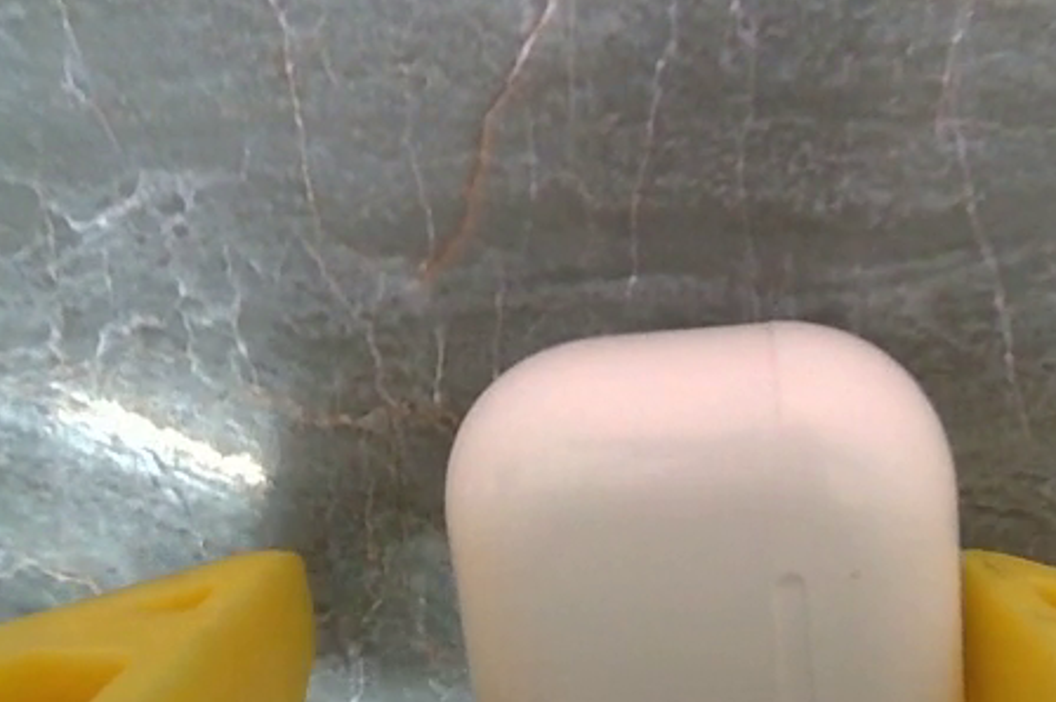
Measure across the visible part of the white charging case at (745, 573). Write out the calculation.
Real span ~ 4.2 cm
Opposite edges: (457, 580), (957, 569)
Span in pixels = sqrt((957 - 457)**2 + (580 - 569)**2) = 500 px
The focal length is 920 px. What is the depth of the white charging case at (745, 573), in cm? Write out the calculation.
Depth = focal length * real span / span in pixels = 920 * 4.2 / 500 = 7.7 cm
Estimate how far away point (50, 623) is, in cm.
7.4
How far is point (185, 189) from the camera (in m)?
0.09
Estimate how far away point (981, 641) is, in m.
0.08
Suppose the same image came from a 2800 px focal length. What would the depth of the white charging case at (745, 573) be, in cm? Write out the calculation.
Depth = focal length * real span / span in pixels = 2800 * 4.2 / 500 = 23.5 cm
